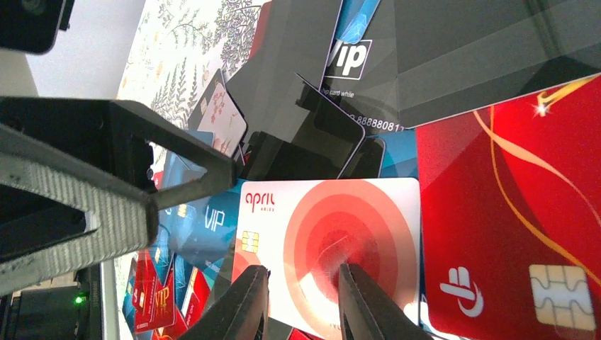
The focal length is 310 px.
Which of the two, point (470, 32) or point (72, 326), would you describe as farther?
point (72, 326)

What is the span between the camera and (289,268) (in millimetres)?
118

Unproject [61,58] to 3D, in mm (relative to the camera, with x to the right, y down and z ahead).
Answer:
(-350, -166, 438)

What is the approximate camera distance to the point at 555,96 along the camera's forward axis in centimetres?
6.6

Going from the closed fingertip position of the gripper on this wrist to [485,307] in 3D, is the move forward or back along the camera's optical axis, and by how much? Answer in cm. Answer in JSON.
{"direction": "back", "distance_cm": 2.6}

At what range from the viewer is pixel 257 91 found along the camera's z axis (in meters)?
0.159

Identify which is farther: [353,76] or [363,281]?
[353,76]

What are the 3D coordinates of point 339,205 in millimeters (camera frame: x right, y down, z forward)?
(13, 11, 106)

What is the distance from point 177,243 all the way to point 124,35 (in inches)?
15.55

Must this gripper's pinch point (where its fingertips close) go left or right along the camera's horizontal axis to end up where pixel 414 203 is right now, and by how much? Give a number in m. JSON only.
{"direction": "right", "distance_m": 0.030}

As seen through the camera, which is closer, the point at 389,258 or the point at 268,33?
the point at 389,258

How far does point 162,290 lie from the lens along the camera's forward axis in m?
0.218

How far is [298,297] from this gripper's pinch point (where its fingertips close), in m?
0.022

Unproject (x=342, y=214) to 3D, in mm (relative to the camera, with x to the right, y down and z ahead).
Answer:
(14, 14, 104)

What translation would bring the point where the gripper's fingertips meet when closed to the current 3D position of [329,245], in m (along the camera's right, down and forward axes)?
(0.008, -0.009, 0.011)

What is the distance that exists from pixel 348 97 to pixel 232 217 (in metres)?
0.084

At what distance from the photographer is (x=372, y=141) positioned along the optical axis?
10.0 cm

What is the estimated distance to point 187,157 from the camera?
0.503 ft

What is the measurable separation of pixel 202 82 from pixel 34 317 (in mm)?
301

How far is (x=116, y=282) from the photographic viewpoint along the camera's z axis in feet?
1.054

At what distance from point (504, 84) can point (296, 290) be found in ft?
0.305

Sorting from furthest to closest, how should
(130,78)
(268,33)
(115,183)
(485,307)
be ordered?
(130,78) > (268,33) > (115,183) > (485,307)

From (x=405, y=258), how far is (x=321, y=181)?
41 millimetres

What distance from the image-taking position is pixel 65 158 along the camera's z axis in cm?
9.0

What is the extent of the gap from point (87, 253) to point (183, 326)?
0.391 feet

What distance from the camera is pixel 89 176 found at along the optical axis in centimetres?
8.8

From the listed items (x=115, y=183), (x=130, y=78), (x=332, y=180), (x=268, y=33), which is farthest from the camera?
(x=130, y=78)
